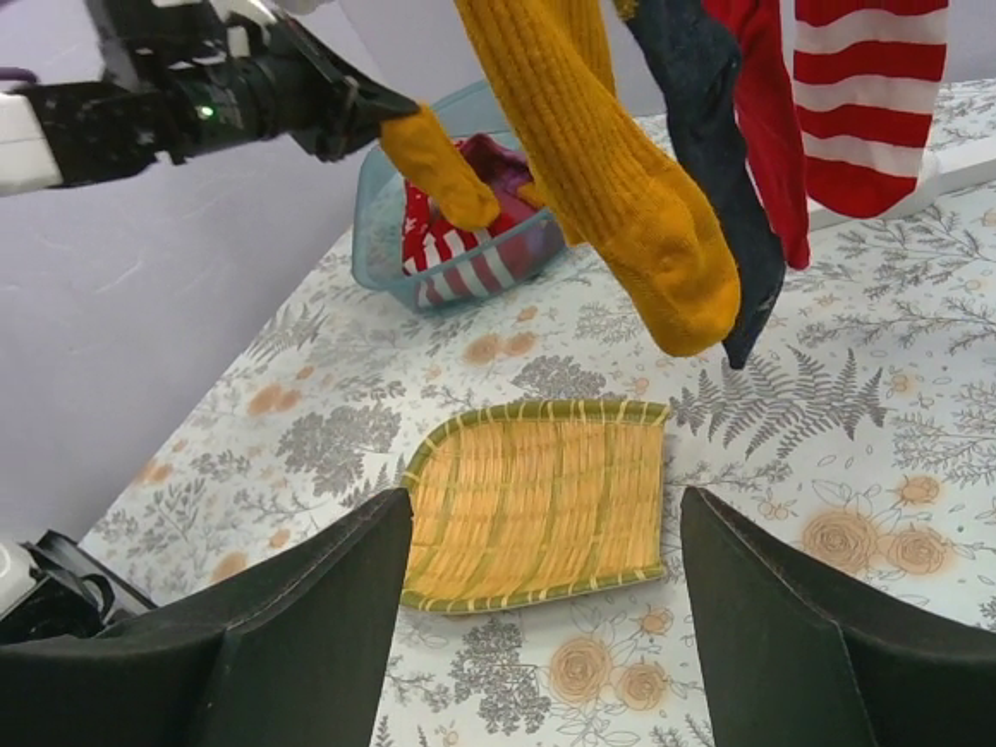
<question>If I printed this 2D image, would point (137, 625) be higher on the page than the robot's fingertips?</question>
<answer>no</answer>
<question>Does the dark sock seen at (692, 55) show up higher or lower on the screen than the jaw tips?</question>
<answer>higher</answer>
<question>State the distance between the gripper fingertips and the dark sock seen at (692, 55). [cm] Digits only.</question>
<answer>16.9</answer>
